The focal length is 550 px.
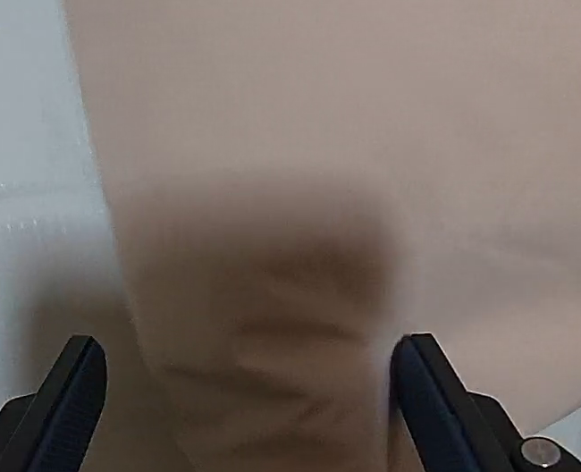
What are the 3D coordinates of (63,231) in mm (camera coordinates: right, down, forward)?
(-62, -1, 143)

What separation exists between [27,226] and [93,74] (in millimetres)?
49

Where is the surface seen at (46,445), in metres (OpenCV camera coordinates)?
(-0.039, 0.035, 0.079)

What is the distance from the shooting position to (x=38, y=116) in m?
0.140

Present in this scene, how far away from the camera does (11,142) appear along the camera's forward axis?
0.137 m

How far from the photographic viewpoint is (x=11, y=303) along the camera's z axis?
13.7 cm

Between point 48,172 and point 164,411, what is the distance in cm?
7.5

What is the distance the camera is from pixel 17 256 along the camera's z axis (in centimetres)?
13.8

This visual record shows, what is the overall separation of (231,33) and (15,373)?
11.0cm

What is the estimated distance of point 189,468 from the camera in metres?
0.152

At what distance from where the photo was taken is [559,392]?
15.4 cm

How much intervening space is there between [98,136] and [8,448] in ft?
0.320

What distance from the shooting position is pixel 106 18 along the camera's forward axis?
146 millimetres

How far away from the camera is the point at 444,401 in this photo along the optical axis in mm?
96

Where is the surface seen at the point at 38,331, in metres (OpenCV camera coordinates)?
(-0.069, 0.027, 0.140)

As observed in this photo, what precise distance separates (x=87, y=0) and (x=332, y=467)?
148 millimetres

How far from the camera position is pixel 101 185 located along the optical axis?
0.148 meters
